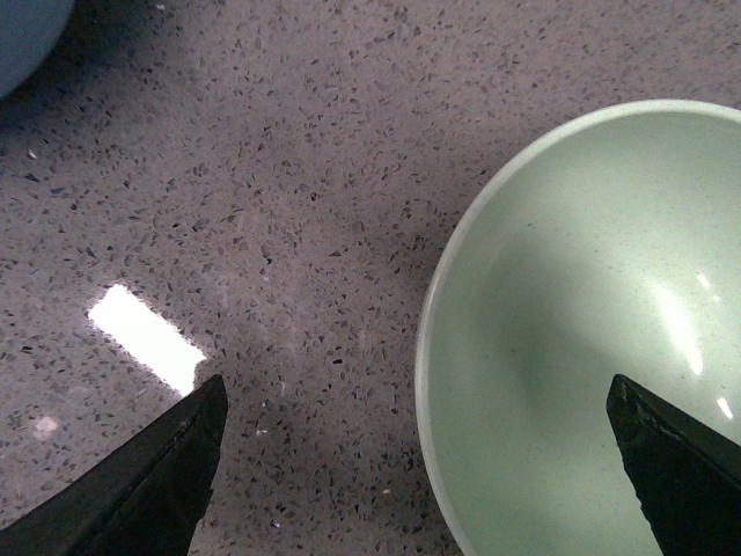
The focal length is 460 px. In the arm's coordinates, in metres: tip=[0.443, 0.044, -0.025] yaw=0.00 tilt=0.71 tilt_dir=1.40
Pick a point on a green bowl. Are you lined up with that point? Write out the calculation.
Green bowl: pixel (580, 336)
Where the gripper would land if lowered straight down: (407, 387)
Error right in the image ~ 0.068 m
Error up in the image ~ 0.014 m
Image right, in the arm's axes = (cos(yaw), sin(yaw)) = (cos(0.00), sin(0.00)) = (1.000, 0.000)
Image up, in the arm's axes = (-sin(yaw), cos(yaw)) = (0.000, 1.000)
Move = error right * image right + error up * image up = 0.068 * (1.000, 0.000) + 0.014 * (0.000, 1.000) = (0.068, 0.014) m
Target = tip + move = (0.443, 0.044) + (0.068, 0.014) = (0.511, 0.058) m
Length of the move = sqrt(0.068**2 + 0.014**2) = 0.069 m
Lined up (within 0.02 m)? 0.069 >= 0.02, so no
